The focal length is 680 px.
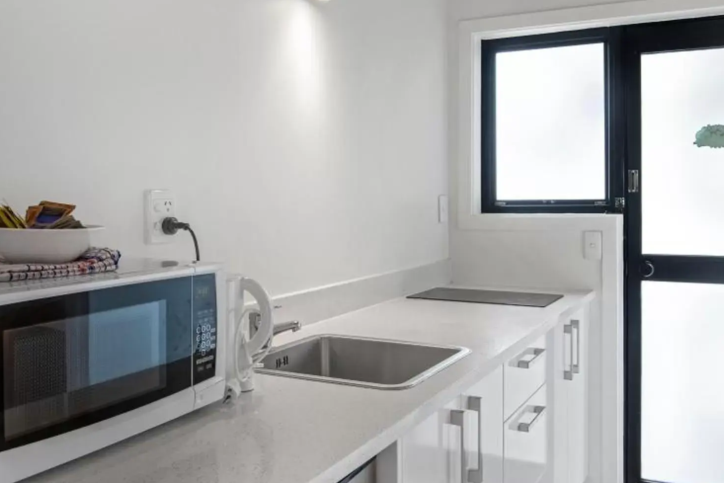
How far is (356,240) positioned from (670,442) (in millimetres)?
1593

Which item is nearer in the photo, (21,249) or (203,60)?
(21,249)

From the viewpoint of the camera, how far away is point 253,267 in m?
1.82

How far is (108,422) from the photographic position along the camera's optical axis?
105cm

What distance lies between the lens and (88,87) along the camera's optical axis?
1.38m

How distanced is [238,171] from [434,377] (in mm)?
746

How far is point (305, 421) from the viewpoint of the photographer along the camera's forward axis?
1.19 meters

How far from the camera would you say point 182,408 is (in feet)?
3.90

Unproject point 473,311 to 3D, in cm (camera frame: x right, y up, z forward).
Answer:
(38, -23, 227)

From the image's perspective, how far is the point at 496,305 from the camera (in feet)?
7.83

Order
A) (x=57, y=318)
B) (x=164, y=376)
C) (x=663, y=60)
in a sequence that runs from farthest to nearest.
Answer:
(x=663, y=60) > (x=164, y=376) > (x=57, y=318)

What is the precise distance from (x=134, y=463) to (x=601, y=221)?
2163 mm

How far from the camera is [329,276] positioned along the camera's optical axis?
2161 millimetres

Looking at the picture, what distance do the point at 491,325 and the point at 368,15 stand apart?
117 centimetres

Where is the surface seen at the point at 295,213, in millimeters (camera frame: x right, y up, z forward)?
(-188, 84, 1991)

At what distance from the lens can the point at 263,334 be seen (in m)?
1.40

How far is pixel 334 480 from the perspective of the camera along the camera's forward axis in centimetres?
101

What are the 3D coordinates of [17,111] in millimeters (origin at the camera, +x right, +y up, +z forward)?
(-612, 234, 1253)

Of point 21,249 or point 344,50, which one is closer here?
point 21,249

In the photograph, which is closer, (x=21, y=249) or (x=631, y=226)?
(x=21, y=249)

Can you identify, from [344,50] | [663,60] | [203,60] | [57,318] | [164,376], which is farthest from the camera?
[663,60]

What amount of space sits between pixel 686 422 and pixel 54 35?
2.62 m

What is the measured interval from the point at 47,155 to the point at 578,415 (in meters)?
2.06
